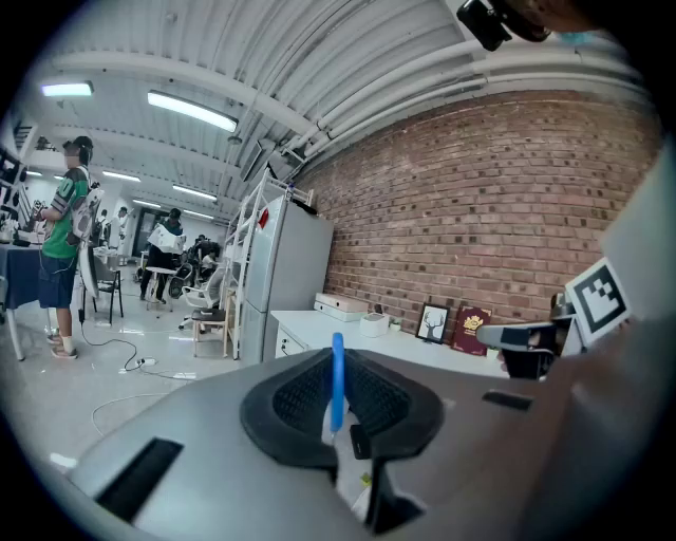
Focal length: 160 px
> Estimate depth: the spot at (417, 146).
0.990 metres.
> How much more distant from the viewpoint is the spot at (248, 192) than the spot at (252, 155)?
1.559 metres.
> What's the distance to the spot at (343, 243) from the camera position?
1.430 metres.
